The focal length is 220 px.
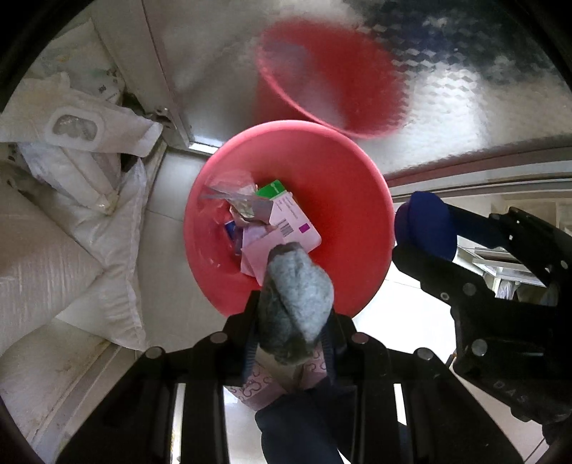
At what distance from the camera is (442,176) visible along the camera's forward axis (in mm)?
207

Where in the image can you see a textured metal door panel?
(446, 106)

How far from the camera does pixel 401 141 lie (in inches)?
7.31

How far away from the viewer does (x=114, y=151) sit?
172 millimetres

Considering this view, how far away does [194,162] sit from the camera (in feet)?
1.075

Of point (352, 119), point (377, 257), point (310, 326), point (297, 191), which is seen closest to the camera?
point (310, 326)

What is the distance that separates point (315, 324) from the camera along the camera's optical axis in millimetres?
87

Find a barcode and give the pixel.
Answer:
(285, 227)

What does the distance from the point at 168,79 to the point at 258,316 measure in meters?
0.212

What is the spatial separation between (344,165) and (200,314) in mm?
325

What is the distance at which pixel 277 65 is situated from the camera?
0.401 ft

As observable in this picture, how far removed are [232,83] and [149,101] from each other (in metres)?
0.102

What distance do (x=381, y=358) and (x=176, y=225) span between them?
348 mm

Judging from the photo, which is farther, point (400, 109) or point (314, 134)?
point (314, 134)

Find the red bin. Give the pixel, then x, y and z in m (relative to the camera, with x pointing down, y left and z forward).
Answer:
(357,199), at (-0.045, -0.077, 0.233)

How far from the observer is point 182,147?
30.2cm

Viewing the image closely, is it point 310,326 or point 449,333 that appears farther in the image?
point 449,333

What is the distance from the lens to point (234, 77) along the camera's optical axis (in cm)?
14.1

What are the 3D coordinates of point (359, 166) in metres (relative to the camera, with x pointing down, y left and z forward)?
(-0.073, -0.071, 0.202)

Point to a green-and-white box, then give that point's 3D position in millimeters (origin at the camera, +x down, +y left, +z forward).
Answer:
(273, 188), at (-59, 18, 250)

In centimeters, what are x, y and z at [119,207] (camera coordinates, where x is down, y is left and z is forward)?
(-3.9, 20.5, 20.4)
